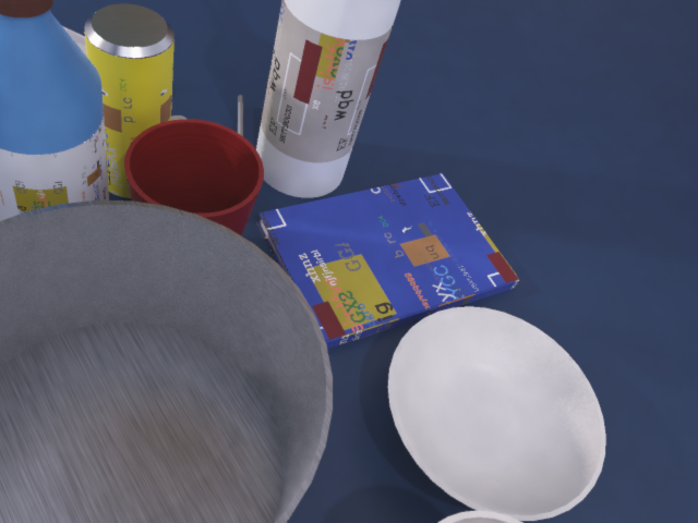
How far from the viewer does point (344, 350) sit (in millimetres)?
458

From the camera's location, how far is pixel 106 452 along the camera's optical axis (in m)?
0.374

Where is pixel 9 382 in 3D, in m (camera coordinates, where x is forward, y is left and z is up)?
(0.385, 0.199, -0.071)

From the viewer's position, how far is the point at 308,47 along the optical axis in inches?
16.97

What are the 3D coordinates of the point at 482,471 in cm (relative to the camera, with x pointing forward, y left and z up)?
(42.3, -8.5, -13.4)

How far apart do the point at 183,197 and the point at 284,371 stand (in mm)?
158

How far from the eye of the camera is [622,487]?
445mm

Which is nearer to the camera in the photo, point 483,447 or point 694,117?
point 483,447

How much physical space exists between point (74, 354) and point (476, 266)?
29.7 cm

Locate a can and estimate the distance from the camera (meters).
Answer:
[130, 77], 0.404 meters

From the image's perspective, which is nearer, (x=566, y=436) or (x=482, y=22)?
(x=566, y=436)

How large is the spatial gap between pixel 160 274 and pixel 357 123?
0.638ft

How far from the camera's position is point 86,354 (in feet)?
1.334

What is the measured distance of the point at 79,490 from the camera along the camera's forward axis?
0.358 metres

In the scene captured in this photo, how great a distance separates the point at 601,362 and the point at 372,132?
0.278m

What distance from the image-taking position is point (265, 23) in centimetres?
67.1

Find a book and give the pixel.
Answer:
(385, 256)

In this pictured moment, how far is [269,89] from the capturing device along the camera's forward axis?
484 mm

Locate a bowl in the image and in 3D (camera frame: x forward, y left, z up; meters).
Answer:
[496, 413], at (0.452, -0.100, -0.103)

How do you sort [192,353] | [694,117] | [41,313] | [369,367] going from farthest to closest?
[694,117] → [369,367] → [192,353] → [41,313]
